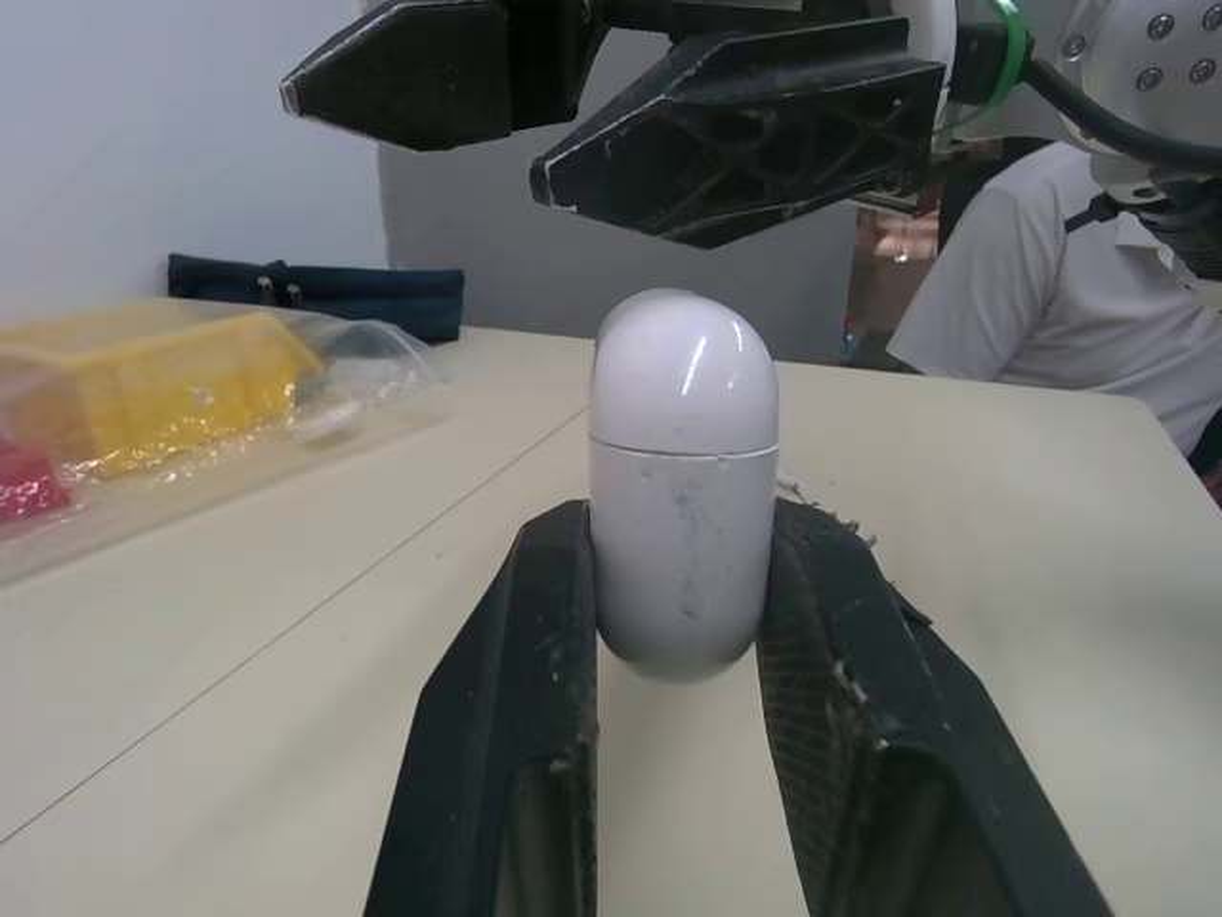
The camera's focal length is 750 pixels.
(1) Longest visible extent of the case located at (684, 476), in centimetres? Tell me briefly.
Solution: Roughly 4.4 cm at its longest.
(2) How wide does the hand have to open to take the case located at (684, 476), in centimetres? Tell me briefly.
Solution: roughly 2.0 cm
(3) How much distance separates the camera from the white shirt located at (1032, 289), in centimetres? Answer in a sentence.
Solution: The white shirt located at (1032, 289) sits about 86.1 cm away.
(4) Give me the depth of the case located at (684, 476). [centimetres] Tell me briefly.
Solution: Approximately 7.7 cm.
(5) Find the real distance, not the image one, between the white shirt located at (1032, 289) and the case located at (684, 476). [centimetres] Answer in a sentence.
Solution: It comes to 94.2 cm.
